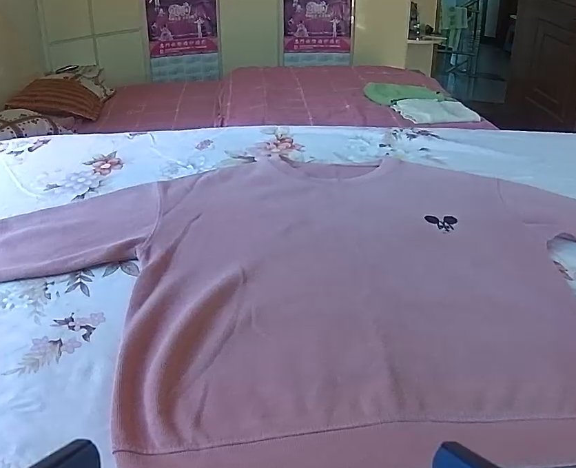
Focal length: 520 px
**Compare point (360, 198) with point (142, 329): which one is closer to the camera?**
Point (142, 329).

**Camera-to-point (433, 27) range?**
3076 millimeters.

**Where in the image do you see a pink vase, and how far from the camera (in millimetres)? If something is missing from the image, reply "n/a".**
n/a

**Work out which of point (520, 141) and the pink long-sleeved sweater @ (352, 325) is closer to the camera. If something is missing from the image, reply "n/a".**
The pink long-sleeved sweater @ (352, 325).

